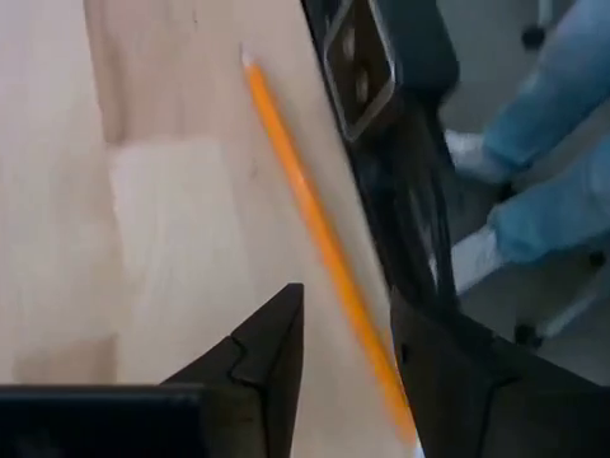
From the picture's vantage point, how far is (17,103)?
16.0cm

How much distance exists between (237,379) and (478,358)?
38mm

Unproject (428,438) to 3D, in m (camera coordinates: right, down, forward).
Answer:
(0.025, 0.042, 0.080)

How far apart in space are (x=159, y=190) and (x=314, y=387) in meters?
0.095

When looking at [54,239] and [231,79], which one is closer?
[54,239]

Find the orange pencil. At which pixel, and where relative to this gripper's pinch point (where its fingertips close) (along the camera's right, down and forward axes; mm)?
[320,242], offset (-7, -15, 56)

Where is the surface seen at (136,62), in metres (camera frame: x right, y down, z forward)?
(-0.070, -0.069, 0.174)

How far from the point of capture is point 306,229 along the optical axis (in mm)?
166

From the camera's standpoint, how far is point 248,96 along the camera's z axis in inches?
7.04

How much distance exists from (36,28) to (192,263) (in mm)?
118

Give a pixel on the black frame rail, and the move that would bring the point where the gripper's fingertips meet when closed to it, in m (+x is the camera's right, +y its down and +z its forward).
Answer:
(384, 115), offset (0.015, -0.060, 0.036)

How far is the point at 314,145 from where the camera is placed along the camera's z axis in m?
0.178

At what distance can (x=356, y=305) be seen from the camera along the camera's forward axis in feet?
0.521

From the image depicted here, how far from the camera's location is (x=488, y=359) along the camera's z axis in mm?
64

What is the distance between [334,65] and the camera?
16.6 centimetres

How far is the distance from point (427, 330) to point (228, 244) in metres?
0.097

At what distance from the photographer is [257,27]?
189 millimetres

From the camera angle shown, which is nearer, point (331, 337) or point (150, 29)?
point (331, 337)

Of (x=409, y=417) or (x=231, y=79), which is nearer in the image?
(x=409, y=417)
